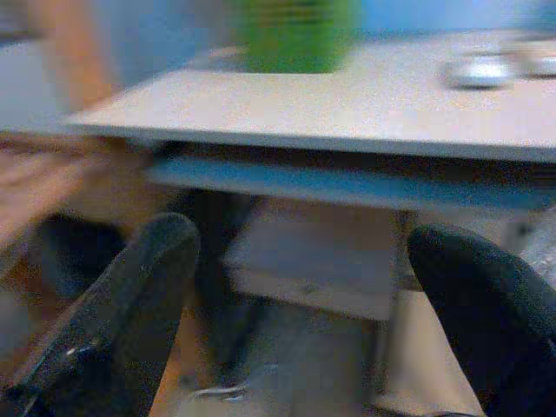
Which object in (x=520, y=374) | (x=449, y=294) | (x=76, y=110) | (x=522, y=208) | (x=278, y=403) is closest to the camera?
(x=520, y=374)

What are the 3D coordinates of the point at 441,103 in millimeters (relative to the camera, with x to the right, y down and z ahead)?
(154, -100, 337)

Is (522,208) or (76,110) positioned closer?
(522,208)

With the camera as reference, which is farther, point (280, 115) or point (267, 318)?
point (267, 318)

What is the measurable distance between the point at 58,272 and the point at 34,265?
0.073 m

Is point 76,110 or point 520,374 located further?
point 76,110

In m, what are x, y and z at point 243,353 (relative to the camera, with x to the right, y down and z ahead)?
(-0.094, 0.368, 0.895)

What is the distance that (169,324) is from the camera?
0.080 metres

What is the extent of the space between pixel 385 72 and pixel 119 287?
17.26 inches

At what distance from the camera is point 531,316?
2.40 inches

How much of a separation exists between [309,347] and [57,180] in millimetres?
698

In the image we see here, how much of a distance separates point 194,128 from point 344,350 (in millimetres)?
721

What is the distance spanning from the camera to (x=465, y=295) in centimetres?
7.8

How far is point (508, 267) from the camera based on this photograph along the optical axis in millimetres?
71

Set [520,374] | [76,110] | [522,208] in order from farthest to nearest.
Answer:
[76,110]
[522,208]
[520,374]

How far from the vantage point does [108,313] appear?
0.200 ft

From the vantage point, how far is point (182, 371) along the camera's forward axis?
0.833 metres

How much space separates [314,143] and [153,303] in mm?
275

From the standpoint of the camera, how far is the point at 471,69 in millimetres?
365

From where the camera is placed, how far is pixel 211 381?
33.04 inches

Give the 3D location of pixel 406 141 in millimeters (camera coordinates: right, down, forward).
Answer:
(105, -56, 296)

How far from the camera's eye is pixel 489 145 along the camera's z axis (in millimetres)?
276

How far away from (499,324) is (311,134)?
0.272 metres
